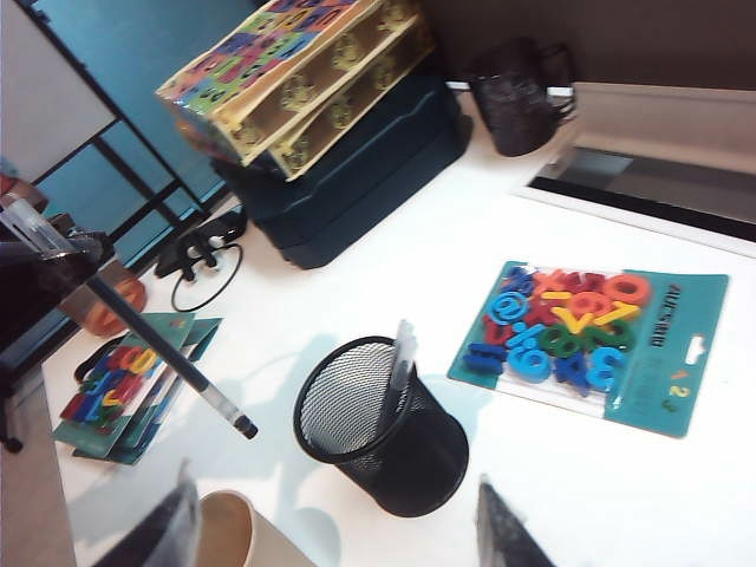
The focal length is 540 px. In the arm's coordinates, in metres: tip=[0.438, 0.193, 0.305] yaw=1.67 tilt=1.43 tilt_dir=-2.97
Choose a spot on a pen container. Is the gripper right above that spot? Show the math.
Pen container: pixel (397, 445)
Spot straight below the gripper: below the picture
Gap right in the picture ≈ -0.072 m
Gap up in the picture ≈ 0.134 m
Picture right, in the arm's axes = (cos(yaw), sin(yaw)) = (cos(1.67), sin(1.67)) = (-0.099, 0.995)
Picture up, in the arm's axes = (-sin(yaw), cos(yaw)) = (-0.995, -0.099)
Move = gap right × picture right + gap up × picture up = -0.072 × (-0.099, 0.995) + 0.134 × (-0.995, -0.099) = (-0.126, -0.085) m
Target = tip + move = (0.438, 0.193) + (-0.126, -0.085) = (0.312, 0.108) m
Length of the move = √((-0.126)² + (-0.085)²) = 0.152 m
Lined up (within 0.02 m)? 0.152 ≥ 0.02, so no
